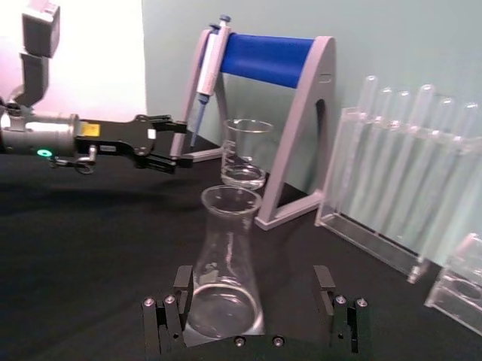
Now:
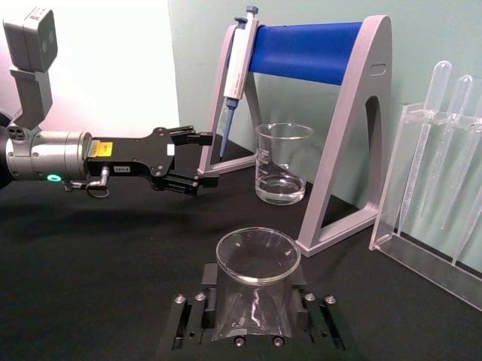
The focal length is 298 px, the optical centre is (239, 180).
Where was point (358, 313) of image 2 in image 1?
[304, 269]
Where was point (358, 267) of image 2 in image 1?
[305, 238]
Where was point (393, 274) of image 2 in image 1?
[332, 243]
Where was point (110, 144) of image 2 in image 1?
[97, 125]
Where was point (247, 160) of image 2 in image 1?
[214, 152]
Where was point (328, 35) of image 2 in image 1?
[288, 47]
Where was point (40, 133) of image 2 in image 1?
[33, 112]
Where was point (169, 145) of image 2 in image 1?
[149, 130]
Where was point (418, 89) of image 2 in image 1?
[356, 96]
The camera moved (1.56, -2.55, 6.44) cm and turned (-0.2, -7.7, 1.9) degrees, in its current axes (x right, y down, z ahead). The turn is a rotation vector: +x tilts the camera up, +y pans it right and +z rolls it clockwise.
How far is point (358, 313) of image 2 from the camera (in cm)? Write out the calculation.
In image 1: (304, 269)
Lens distortion: small
With the camera's turn undone = (304, 269) rotated by (0.2, 7.7, -1.9) degrees = (350, 268)
Disparity in y = 268 − 313 = -45 px
Pixels from centre = 268 − 180 = 88 px
Depth = (focal length × move down − pixels from centre × move ahead) / disparity = (298 × (-2.55) − 88 × 6.44) / (-45) = (-759.9 − 566.72) / (-45) = -1326.62 / (-45) = 29.5 cm
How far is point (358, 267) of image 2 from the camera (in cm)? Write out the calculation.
In image 1: (305, 238)
Lens distortion: small
With the camera's turn undone = (305, 238) rotated by (0.2, 7.7, -1.9) degrees = (350, 236)
Disparity in y = 236 − 267 = -31 px
Pixels from centre = 236 − 180 = 56 px
Depth = (focal length × move down − pixels from centre × move ahead) / disparity = (298 × (-2.55) − 56 × 6.44) / (-31) = (-759.9 − 360.64) / (-31) = -1120.54 / (-31) = 36.1 cm
